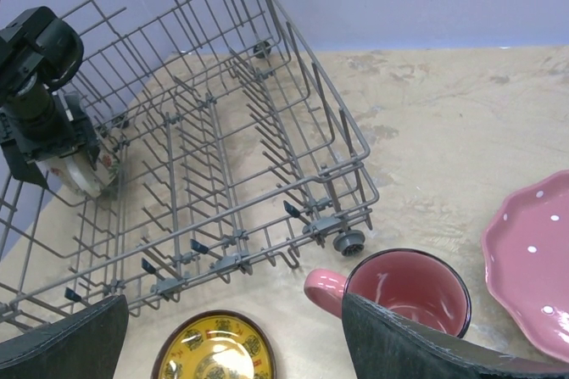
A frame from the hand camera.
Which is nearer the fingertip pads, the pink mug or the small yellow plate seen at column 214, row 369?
pink mug
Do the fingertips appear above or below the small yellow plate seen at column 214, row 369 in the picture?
above
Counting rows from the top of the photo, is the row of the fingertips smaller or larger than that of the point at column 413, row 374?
smaller
